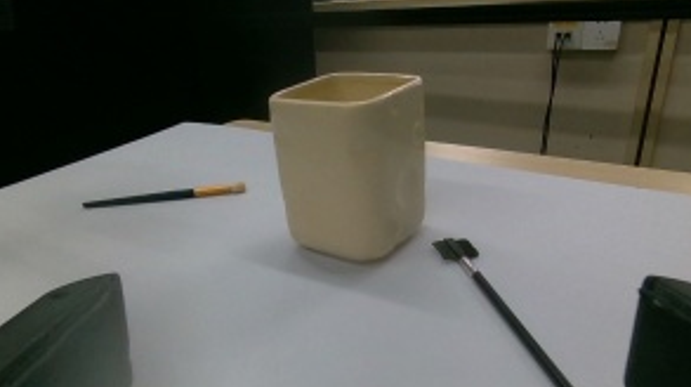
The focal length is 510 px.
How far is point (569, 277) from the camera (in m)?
0.315
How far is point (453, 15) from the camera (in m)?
1.106
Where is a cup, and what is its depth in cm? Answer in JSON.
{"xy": [350, 114], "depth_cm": 29.5}
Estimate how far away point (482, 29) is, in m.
1.426
